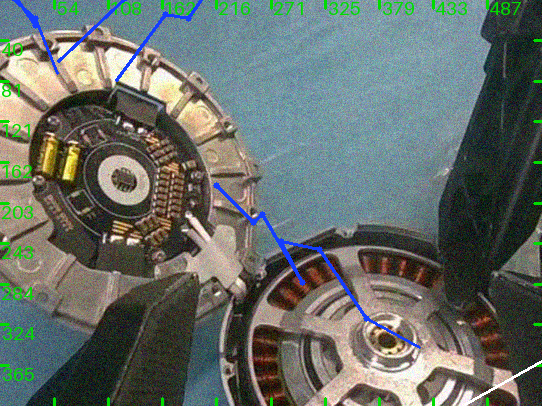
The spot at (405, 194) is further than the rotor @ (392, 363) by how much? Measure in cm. The camera's distance to the spot at (405, 194) is greater than its distance to the rotor @ (392, 363) by 10.7 centimetres.
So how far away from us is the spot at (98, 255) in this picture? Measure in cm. The spot at (98, 255) is at a depth of 14.3 centimetres.
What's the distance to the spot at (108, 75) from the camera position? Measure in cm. From the lens, the spot at (108, 75) is about 15.1 centimetres away.
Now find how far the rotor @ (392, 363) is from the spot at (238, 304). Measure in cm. Straight-line distance, the spot at (238, 304) to the rotor @ (392, 363): 4.9 centimetres.
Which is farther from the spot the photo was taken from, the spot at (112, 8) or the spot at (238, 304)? Out of the spot at (112, 8) and the spot at (238, 304), the one further from the camera is the spot at (112, 8).
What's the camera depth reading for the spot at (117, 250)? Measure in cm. The depth of the spot at (117, 250) is 14.6 centimetres.
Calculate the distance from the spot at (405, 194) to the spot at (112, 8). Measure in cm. The Euclidean distance from the spot at (405, 194) to the spot at (112, 8) measures 25.9 centimetres.
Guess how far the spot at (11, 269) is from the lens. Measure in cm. The distance between the lens and the spot at (11, 269) is 12.2 centimetres.
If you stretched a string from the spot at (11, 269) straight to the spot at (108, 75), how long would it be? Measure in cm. A string stretched from the spot at (11, 269) to the spot at (108, 75) would measure 6.1 centimetres.
